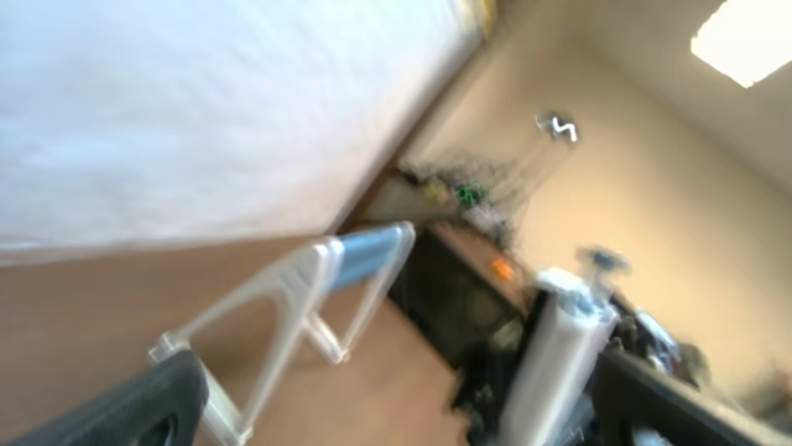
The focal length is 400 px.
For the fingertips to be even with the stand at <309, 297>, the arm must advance 28.6 centimetres.
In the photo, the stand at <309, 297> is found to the left of the gripper.
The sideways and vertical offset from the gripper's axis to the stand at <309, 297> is 10.5 centimetres left and 19.8 centimetres down.
